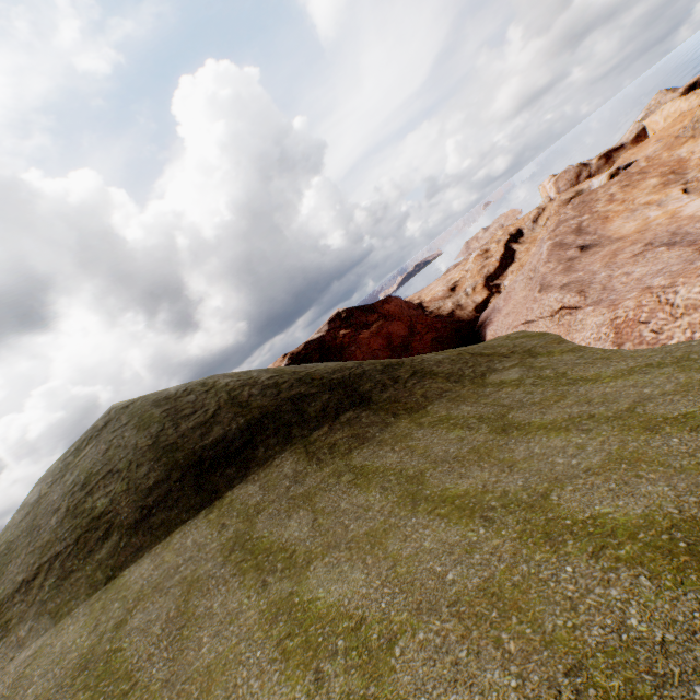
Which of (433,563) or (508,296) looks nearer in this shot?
(433,563)

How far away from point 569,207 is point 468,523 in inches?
1383

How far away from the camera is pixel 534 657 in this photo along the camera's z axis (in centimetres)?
298

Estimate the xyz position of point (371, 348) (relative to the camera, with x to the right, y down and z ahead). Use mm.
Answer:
(1766, -136, 28984)

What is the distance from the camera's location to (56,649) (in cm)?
764

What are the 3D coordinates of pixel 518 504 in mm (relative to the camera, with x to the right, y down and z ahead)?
(2705, 2477, 5602)

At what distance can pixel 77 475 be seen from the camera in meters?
13.5

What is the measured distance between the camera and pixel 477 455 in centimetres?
795

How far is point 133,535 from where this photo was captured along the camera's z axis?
10.2 meters

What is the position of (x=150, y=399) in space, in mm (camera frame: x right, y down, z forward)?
(-9268, 2311, 16250)

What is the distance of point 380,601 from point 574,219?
3220 cm

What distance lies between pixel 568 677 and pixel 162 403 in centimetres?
1660

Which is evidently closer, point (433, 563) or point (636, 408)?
point (433, 563)

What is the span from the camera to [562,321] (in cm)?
1627

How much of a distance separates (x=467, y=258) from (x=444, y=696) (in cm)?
7847

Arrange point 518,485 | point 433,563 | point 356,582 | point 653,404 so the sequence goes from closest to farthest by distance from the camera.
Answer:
point 433,563 → point 356,582 → point 518,485 → point 653,404

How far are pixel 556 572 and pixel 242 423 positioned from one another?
37.3ft

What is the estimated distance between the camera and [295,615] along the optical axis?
540cm

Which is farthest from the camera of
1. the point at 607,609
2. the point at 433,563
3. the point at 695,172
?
the point at 695,172

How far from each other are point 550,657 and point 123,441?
15.6 meters

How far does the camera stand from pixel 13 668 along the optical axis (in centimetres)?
777

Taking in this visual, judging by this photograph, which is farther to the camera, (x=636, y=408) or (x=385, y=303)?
(x=385, y=303)

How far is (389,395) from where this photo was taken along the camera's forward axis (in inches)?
532
